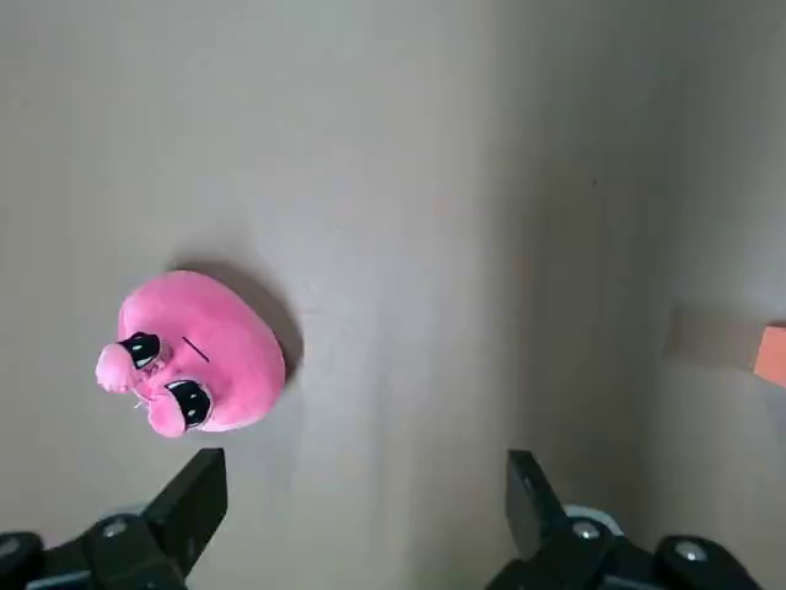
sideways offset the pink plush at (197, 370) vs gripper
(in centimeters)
19.3 cm left, approximately.
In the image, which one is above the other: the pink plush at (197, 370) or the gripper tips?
The pink plush at (197, 370) appears above the gripper tips in the image.
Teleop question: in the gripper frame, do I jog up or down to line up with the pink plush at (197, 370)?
It's down in the gripper's frame.
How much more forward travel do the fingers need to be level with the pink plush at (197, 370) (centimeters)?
Something like 30.6 cm.
